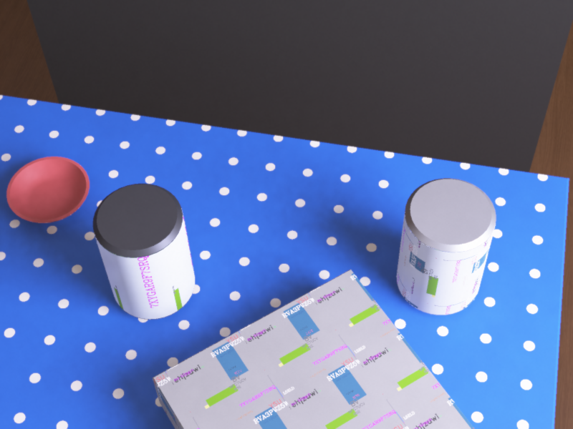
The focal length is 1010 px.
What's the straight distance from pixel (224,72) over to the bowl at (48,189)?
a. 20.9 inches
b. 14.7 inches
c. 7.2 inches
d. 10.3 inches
a
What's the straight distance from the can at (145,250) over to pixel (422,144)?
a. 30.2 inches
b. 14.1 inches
a
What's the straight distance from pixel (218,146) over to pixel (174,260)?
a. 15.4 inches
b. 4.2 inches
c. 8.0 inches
c
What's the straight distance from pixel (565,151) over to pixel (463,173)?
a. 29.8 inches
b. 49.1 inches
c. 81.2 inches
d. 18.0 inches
b
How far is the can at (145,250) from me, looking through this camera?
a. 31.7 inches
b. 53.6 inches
a
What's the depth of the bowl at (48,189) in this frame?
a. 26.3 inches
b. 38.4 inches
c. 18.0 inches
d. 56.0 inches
b
